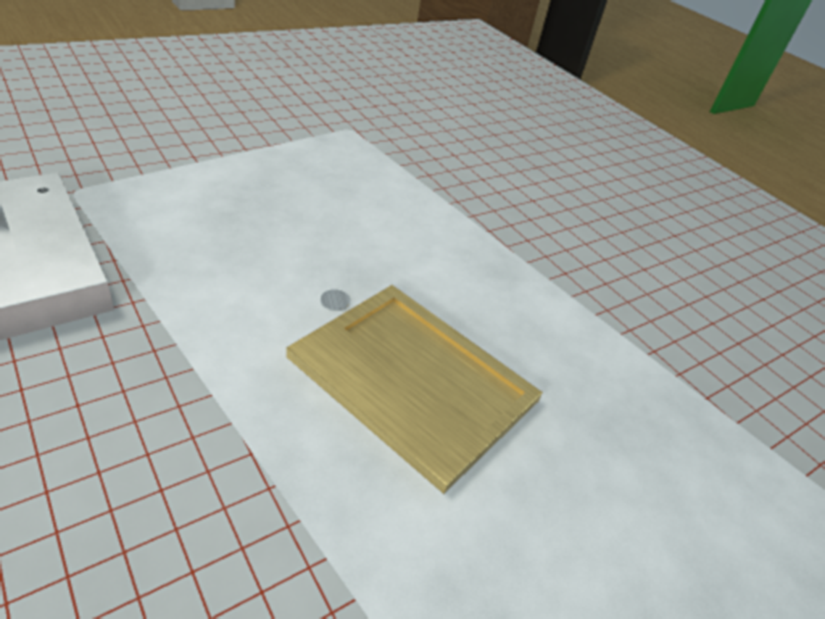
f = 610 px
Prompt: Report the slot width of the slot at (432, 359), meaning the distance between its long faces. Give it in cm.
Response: 5 cm

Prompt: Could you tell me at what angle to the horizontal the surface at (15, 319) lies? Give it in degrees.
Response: 90 degrees

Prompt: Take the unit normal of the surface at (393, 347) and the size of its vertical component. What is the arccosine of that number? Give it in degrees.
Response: 0 degrees

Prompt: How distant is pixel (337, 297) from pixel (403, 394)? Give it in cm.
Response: 10 cm

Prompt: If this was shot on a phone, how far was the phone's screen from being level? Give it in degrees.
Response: 48 degrees

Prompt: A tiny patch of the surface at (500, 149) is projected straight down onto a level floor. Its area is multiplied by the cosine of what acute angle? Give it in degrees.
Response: 0 degrees

